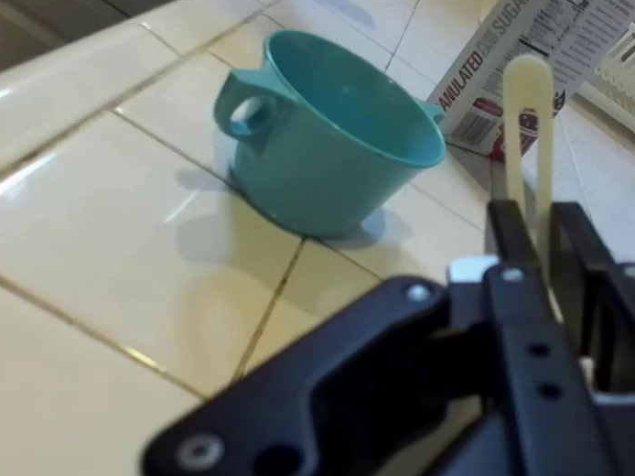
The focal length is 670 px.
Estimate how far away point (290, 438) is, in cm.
8.7
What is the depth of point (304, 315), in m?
0.266
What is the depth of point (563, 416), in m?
0.082
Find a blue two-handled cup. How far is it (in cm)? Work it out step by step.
Pixel: (331, 127)
Edges: (226, 81), (396, 190)
Apparent size = √((396 - 226)² + (190 - 81)²) = 202 px
Physical size ≈ 8.6 cm
Distance from the camera = focal length · physical size / apparent size = 670 · 8.6 / 202 = 28.5 cm
